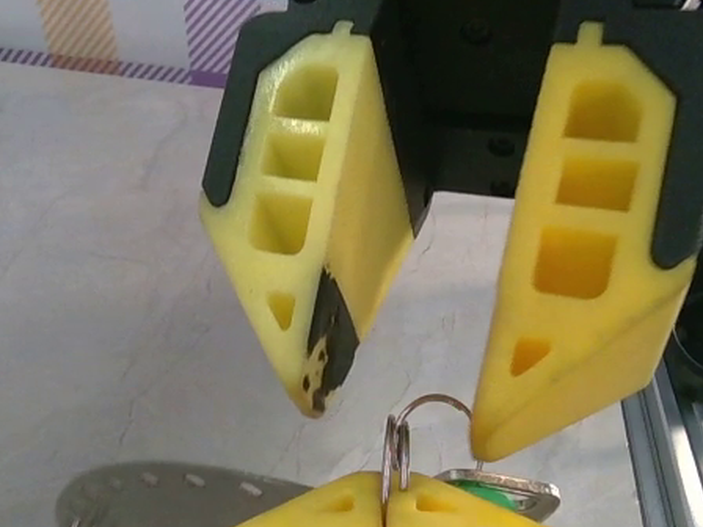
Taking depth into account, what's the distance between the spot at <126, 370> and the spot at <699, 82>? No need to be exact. Estimated: 31 centimeters.
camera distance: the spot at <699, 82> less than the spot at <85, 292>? yes
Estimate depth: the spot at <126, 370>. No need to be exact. 33 centimeters.
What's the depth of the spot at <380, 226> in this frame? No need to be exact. The spot at <380, 226> sits about 12 centimeters away.
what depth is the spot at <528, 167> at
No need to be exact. I'd estimate 9 centimeters.
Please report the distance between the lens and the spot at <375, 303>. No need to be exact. Roughly 12 centimeters.
